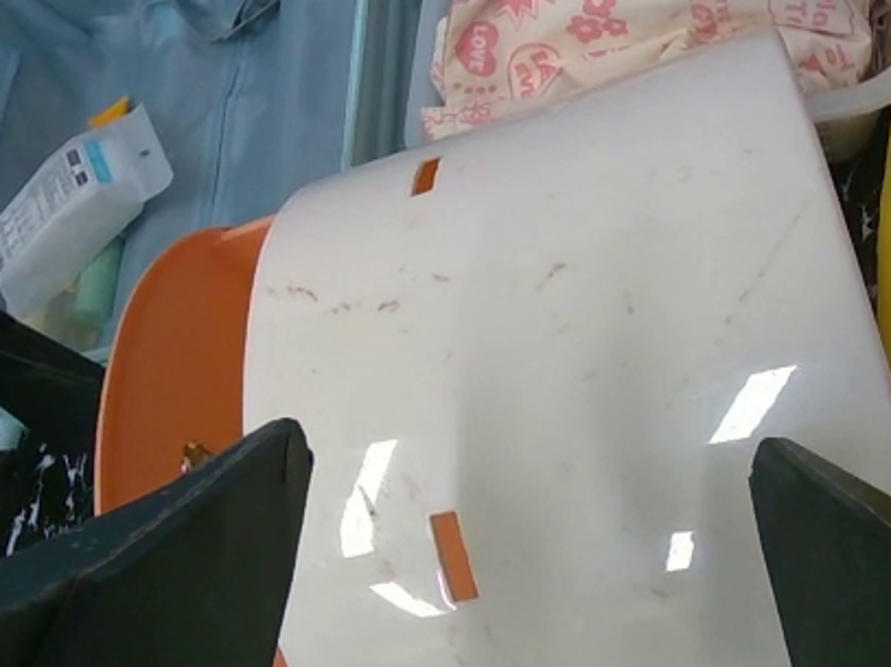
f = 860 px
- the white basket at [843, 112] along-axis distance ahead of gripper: 0.223m
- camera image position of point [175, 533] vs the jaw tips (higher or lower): lower
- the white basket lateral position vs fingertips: right 0.135m
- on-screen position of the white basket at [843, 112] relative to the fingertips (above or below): above
